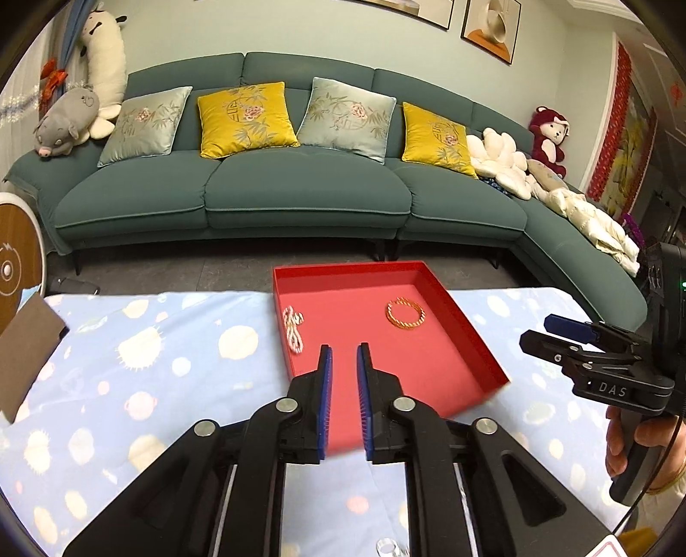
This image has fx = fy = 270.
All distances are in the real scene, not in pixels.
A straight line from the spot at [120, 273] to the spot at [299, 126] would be 1.04 m long.
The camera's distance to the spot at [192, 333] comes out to 0.30 m.
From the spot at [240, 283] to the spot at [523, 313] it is 0.89 m.
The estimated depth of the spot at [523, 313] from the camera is 0.45 m.
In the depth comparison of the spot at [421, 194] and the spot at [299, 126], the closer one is the spot at [421, 194].
